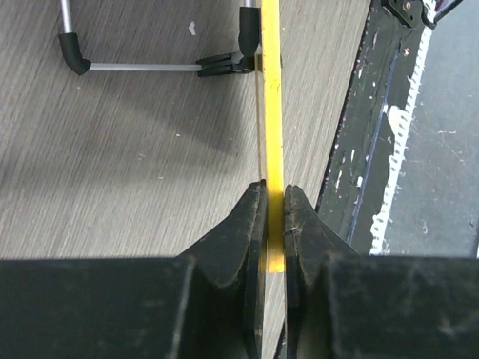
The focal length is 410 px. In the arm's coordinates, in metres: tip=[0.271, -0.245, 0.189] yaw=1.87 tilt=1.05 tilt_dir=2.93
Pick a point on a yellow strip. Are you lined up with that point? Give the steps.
Yellow strip: pixel (269, 92)
Where the gripper would land if it went straight down: (109, 167)
Error right in the picture ≈ -0.010 m, after correcting for the viewing angle (in raw pixels, the point is right of the landing spot)
Error up in the picture ≈ 0.035 m
Picture right, in the arm's axes = (cos(yaw), sin(yaw)) = (cos(1.87), sin(1.87)) = (-0.295, 0.956)
Picture up, in the arm's axes = (-sin(yaw), cos(yaw)) = (-0.956, -0.295)
Move = error right · picture right + error up · picture up = -0.010 · (-0.295, 0.956) + 0.035 · (-0.956, -0.295) = (-0.031, -0.020) m
Target = tip + move = (0.271, -0.245) + (-0.031, -0.020) = (0.240, -0.265) m
Distance to move = √((-0.031)² + (-0.020)²) = 0.037 m
Lined up (within 0.02 m)? 0.037 ≥ 0.02, so no
